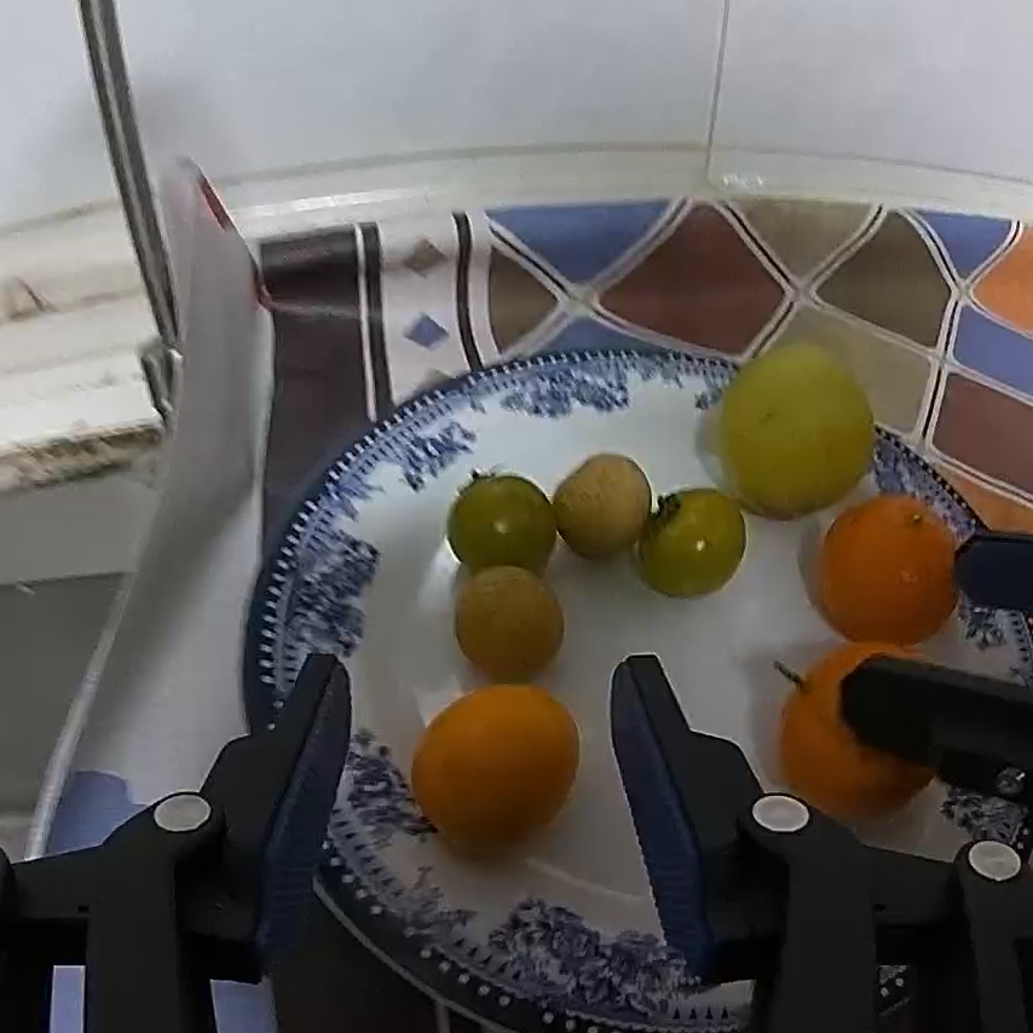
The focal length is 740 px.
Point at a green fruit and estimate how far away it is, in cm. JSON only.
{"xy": [498, 518], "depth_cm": 18.9}
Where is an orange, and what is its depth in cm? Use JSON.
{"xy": [491, 780], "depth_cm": 13.2}
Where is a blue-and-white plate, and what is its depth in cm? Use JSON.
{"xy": [546, 944], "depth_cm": 12.5}
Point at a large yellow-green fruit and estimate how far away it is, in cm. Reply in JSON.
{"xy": [794, 420], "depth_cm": 19.2}
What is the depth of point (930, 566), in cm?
16.4
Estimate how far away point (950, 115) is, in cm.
29.7
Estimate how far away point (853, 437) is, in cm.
19.5
